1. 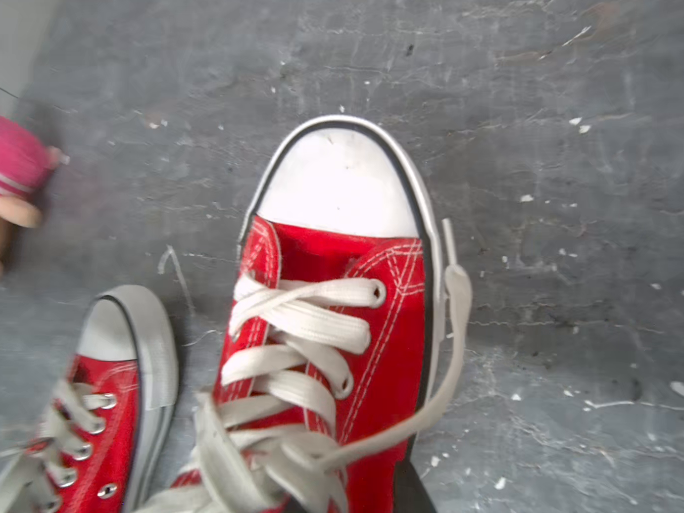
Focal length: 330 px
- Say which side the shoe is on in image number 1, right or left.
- Left.
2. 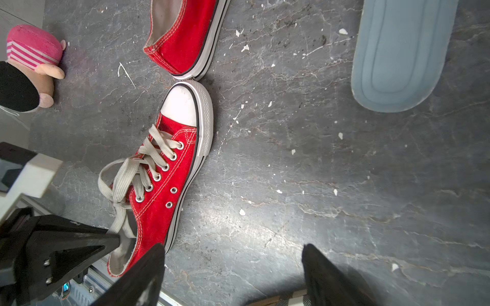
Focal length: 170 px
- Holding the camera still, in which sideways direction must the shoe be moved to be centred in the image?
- Right.
